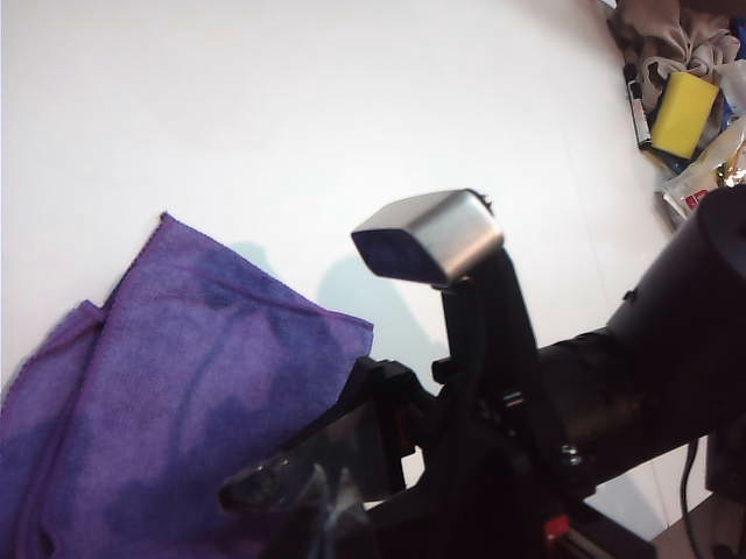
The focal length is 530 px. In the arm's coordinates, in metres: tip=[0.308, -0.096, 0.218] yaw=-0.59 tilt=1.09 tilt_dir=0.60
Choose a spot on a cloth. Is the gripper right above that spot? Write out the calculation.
Cloth: pixel (159, 390)
Spot straight below the gripper: (111, 516)
Error right in the picture ≈ 0.008 m
Error up in the picture ≈ 0.053 m
Picture right, in the arm's axes = (cos(yaw), sin(yaw)) = (cos(-0.59), sin(-0.59)) = (0.831, -0.556)
Picture up, in the arm's axes = (-sin(yaw), cos(yaw)) = (0.556, 0.831)
Move = error right · picture right + error up · picture up = 0.008 · (0.831, -0.556) + 0.053 · (0.556, 0.831) = (0.036, 0.040) m
Goal = tip + move = (0.308, -0.096) + (0.036, 0.040) = (0.344, -0.056) m
Distance to move = √(0.036² + 0.040²) = 0.054 m
Lined up (within 0.02 m)? 0.054 ≥ 0.02, so no
